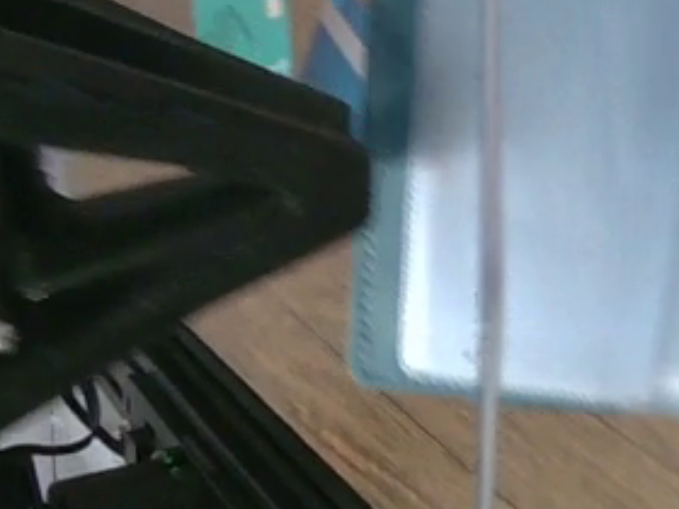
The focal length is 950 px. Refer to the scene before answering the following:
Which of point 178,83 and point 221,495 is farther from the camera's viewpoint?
point 221,495

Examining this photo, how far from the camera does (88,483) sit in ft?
1.431

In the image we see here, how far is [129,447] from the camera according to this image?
518 millimetres

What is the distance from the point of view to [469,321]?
18.7 centimetres

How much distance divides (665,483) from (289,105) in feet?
0.384

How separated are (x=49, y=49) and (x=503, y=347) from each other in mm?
99

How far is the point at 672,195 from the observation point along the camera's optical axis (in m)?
0.173

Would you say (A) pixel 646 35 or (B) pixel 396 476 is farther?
(B) pixel 396 476

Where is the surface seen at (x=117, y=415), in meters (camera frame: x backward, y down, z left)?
(-0.563, 0.094, 0.126)

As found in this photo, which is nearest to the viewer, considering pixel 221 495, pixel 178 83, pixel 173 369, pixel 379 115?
pixel 178 83

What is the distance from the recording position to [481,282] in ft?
0.604

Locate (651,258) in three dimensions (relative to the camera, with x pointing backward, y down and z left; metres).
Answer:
(-0.176, 0.001, -0.060)

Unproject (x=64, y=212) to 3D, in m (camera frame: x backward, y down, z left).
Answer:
(-0.174, -0.007, 0.048)

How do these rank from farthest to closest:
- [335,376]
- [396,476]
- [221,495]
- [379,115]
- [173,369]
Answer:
[173,369], [221,495], [335,376], [396,476], [379,115]

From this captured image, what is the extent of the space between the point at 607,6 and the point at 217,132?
0.236ft

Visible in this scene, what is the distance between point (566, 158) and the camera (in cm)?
17.4

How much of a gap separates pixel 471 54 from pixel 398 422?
15.9 cm

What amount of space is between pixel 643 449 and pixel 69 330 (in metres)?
0.127

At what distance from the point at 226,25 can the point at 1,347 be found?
0.258 meters

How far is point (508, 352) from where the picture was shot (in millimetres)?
188

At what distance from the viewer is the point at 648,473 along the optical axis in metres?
0.209

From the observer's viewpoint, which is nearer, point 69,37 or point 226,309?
point 69,37

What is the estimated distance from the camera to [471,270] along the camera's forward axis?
184 millimetres
